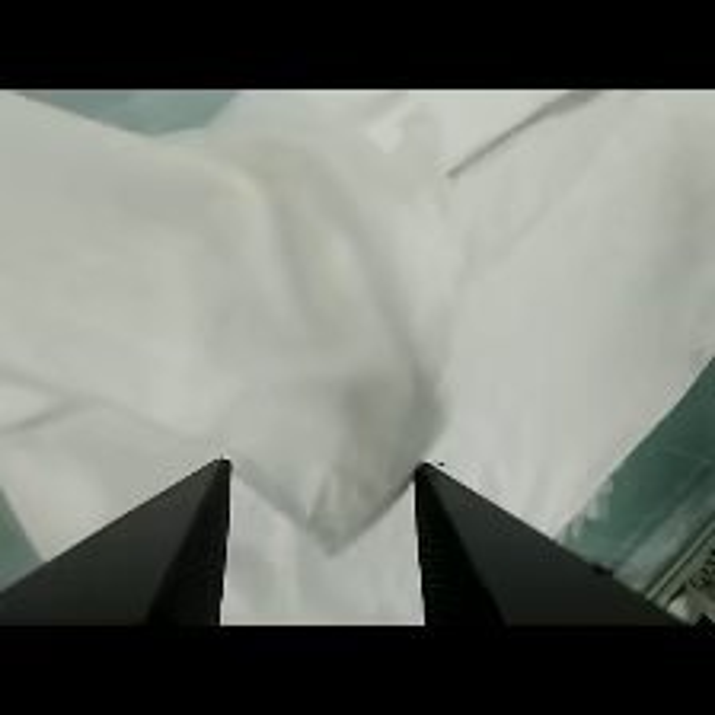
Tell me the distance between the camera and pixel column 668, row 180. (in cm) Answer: Roughly 44.8 cm.
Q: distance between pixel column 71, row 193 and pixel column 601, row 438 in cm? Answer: roughly 37.2 cm
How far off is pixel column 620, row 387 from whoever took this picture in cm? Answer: Roughly 48.6 cm from the viewpoint.
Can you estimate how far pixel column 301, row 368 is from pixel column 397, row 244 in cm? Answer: Looks like 6.8 cm.
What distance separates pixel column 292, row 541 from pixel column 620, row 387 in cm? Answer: That's roughly 25.8 cm.
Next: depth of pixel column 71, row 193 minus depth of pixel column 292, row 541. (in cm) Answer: Around -10.5 cm, I think.
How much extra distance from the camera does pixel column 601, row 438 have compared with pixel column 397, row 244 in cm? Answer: By about 16.4 cm.
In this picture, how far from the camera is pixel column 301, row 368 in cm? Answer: Roughly 31.1 cm from the viewpoint.
